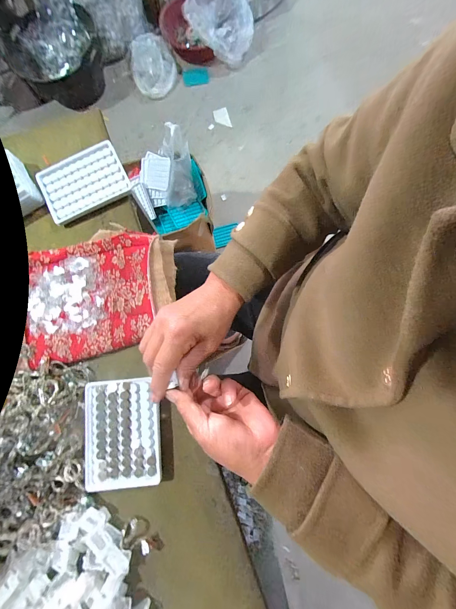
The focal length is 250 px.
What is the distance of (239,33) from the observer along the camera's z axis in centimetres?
118.9

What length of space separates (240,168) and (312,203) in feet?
3.82

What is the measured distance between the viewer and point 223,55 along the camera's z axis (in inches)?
48.29

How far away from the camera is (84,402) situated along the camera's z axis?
0.33 meters

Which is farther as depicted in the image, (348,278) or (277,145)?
(277,145)

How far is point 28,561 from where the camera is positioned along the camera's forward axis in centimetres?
29.0

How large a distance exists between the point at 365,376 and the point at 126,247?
337mm

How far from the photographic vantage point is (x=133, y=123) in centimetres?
130.2

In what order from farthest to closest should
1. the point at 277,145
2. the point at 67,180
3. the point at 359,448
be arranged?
the point at 277,145
the point at 67,180
the point at 359,448

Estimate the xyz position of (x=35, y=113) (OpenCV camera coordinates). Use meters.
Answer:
(-1.009, -1.003, 1.322)

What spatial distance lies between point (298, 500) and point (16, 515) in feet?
1.08

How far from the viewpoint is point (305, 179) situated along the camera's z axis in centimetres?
28.7

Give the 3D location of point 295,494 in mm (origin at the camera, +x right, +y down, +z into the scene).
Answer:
(58, 164, 217)

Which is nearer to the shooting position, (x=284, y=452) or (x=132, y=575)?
(x=284, y=452)

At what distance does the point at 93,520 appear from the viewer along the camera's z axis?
0.996 ft

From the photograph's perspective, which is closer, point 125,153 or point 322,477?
point 322,477

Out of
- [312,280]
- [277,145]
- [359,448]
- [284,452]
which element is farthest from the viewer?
[277,145]

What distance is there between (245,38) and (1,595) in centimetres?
188.0

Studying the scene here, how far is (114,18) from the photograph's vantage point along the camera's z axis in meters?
1.18

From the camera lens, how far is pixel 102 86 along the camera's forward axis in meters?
1.23

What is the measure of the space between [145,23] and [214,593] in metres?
1.98

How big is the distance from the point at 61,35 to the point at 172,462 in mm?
1644

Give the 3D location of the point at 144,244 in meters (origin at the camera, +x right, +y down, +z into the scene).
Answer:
(-0.123, -0.088, 0.371)
